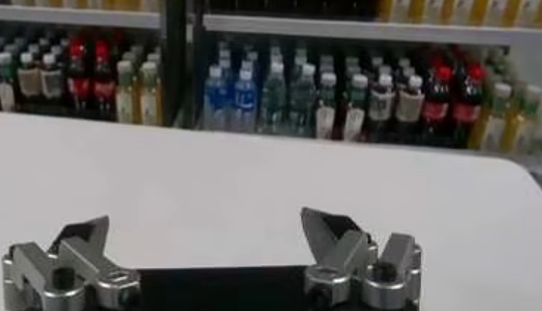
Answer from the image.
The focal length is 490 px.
<question>How far does the surface at (260, 149) lie from the point of view of this shot?</question>
<answer>Approximately 54.2 centimeters</answer>
<question>From the camera, how far is the surface at (498, 165)?</question>
<answer>Approximately 56.6 centimeters</answer>
<question>Can you tell how far the surface at (50, 152) is from the camera?</question>
<answer>Approximately 49.6 centimeters</answer>
<question>how far away is the surface at (50, 152) from the surface at (533, 137)</question>
<answer>Approximately 124.4 centimeters</answer>
<question>Straight-line distance, the surface at (446, 8) to the surface at (498, 165)?</question>
<answer>Approximately 78.0 centimeters</answer>
<question>Give the depth of the surface at (446, 8) relative to the camera.</question>
<answer>Approximately 123.1 centimeters</answer>
